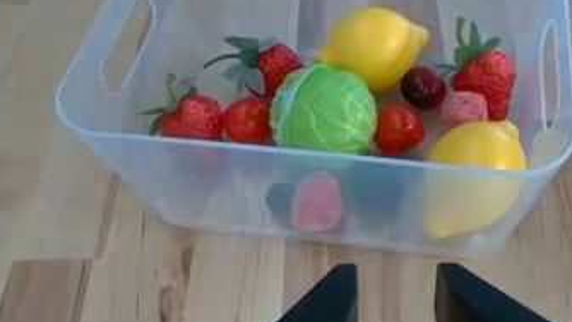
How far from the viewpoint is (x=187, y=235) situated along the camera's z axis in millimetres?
277

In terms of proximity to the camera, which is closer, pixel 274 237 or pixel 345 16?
pixel 274 237

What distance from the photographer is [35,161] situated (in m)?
0.316

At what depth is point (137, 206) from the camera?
29.1 cm

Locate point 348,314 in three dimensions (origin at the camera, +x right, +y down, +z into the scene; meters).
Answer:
(0.009, 0.023, 0.082)

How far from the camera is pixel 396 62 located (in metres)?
0.282

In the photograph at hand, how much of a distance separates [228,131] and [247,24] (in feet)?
0.309

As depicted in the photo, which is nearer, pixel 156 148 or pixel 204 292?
pixel 156 148

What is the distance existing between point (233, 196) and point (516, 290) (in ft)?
0.431

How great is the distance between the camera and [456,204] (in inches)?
8.33

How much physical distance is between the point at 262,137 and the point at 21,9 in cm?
21.5

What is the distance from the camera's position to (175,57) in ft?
1.074

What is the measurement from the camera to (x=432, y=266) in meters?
0.250

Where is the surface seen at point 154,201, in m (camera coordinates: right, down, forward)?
(-0.058, 0.019, 0.261)

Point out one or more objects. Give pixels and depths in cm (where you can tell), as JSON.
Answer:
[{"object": "clear tub", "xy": [204, 208]}, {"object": "green cabbage", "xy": [326, 112], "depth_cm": 25.3}]

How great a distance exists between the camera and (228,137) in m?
0.293

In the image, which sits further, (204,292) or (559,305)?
(204,292)

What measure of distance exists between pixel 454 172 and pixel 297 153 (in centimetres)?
5.7
